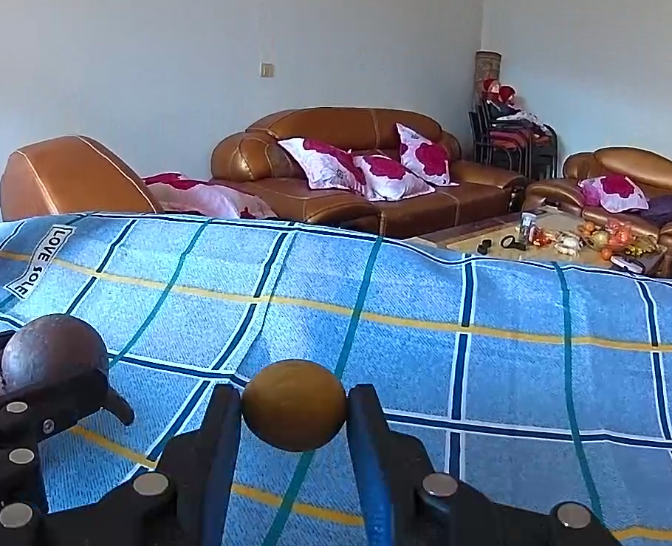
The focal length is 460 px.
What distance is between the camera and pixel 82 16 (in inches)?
69.24

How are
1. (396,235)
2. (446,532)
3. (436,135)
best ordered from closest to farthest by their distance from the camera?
(446,532)
(396,235)
(436,135)

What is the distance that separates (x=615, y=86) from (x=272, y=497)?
4.249m

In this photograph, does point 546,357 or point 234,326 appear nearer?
point 546,357

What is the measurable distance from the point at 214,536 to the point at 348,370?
218mm

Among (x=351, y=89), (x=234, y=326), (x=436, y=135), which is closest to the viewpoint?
(x=234, y=326)

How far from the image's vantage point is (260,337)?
0.313m

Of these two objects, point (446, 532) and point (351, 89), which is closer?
point (446, 532)

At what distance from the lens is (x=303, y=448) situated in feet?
0.378

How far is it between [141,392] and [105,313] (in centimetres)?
10.8

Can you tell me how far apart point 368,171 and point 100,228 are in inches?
85.19

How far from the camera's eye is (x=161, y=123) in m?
2.253

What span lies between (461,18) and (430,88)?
92.0 cm

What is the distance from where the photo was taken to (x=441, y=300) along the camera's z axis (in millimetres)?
320

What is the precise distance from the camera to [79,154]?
3.659 feet

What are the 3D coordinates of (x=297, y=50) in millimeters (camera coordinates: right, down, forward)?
(-225, -1447, 2696)

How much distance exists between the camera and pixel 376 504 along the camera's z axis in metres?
0.079

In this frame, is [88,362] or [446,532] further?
[88,362]

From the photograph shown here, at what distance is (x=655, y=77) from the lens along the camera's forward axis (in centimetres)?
288.9

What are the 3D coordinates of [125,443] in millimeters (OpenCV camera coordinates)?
(-114, 94, 218)

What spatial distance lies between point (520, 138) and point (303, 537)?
3808 millimetres

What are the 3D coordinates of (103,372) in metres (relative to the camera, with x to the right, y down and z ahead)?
(-0.091, 0.040, 0.159)

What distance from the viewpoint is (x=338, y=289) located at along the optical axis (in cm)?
33.7
